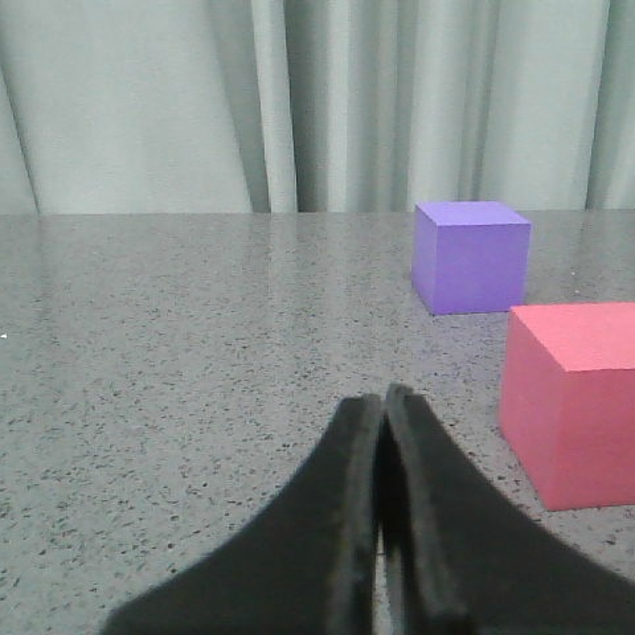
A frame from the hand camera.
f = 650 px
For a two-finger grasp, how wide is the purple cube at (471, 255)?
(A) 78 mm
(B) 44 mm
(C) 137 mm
(A)

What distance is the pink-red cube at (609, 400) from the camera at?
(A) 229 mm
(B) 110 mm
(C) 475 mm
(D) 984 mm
(A)

